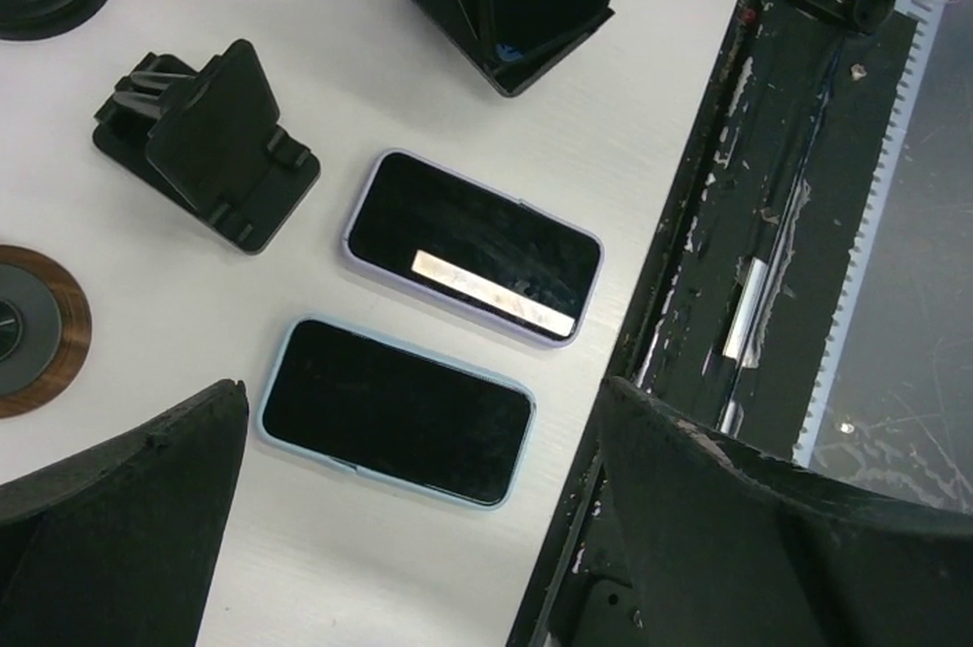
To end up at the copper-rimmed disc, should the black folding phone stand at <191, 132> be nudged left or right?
Left
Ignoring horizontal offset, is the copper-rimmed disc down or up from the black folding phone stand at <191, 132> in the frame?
Down
